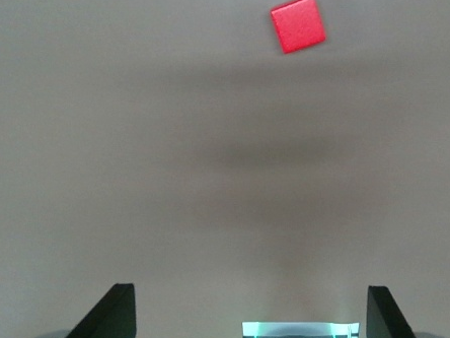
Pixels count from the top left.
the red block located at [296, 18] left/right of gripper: right
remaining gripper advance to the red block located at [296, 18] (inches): 10.9
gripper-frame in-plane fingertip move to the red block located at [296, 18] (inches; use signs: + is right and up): (1.2, 6.9)
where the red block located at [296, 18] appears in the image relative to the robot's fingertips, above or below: above
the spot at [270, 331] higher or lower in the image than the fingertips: lower
